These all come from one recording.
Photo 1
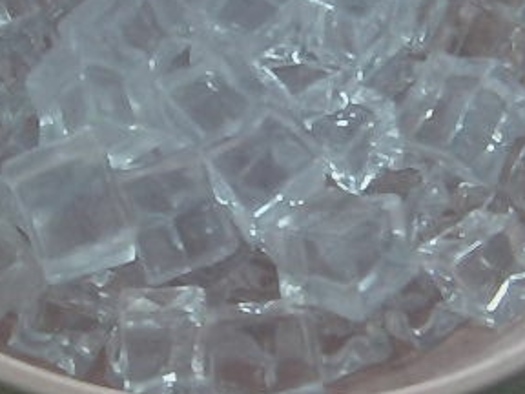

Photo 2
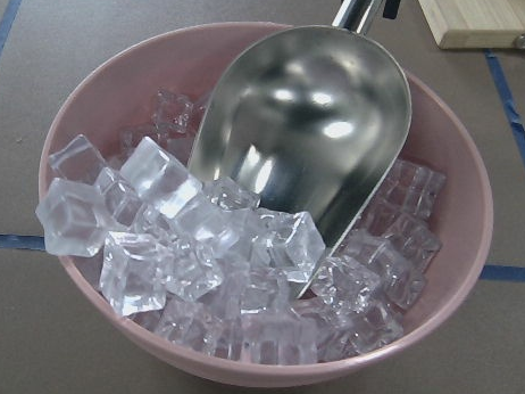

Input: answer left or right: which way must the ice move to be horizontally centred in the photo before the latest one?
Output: Right
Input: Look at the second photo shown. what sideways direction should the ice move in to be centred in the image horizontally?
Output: Right
